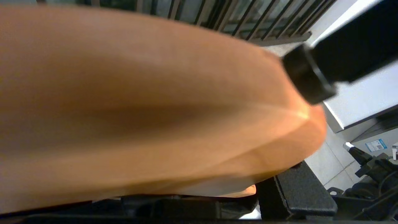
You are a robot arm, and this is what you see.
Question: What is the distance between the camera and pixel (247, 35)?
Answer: 3.6 ft

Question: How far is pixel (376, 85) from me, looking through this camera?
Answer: 4.0 ft

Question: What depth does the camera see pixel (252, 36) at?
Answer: 3.6 ft

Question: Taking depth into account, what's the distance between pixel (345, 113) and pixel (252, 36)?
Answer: 3.0 ft

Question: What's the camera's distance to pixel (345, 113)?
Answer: 4.7 ft

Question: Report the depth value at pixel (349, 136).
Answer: 5.2 ft

